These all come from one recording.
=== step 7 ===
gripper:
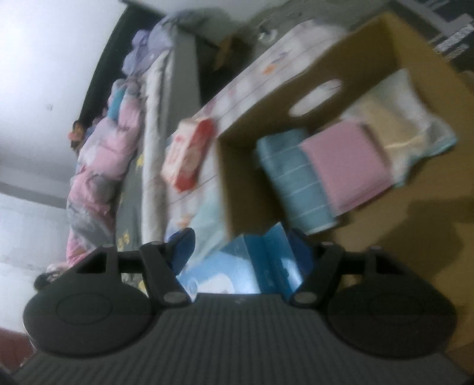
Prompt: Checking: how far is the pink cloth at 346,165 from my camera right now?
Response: 25.3 centimeters

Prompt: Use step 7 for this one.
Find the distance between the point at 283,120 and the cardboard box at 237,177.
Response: 10.2 centimeters

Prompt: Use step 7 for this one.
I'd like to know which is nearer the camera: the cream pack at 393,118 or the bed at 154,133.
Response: the cream pack

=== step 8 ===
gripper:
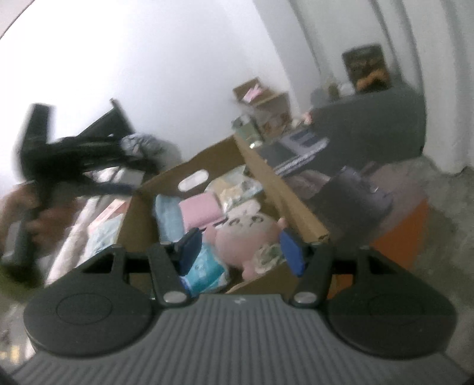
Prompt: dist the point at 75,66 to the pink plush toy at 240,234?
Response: 240.1 centimeters

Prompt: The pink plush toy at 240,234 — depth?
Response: 29.5 centimeters

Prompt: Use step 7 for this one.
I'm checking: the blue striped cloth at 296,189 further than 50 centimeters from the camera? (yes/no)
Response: no

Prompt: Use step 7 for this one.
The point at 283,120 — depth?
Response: 29.3 centimeters

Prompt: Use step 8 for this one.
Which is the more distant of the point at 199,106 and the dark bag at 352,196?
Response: the point at 199,106

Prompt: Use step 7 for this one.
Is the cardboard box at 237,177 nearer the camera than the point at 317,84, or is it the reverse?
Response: the point at 317,84

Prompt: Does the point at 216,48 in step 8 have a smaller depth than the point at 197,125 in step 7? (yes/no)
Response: no

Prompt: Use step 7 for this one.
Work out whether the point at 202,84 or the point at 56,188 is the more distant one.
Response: the point at 56,188

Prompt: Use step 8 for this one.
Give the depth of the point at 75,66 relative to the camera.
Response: 151.0 centimeters

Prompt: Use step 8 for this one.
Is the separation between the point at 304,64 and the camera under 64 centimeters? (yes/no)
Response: no

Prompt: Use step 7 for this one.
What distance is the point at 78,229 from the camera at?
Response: 96.1 centimeters

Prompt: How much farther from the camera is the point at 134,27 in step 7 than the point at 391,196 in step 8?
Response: 88.9 centimeters

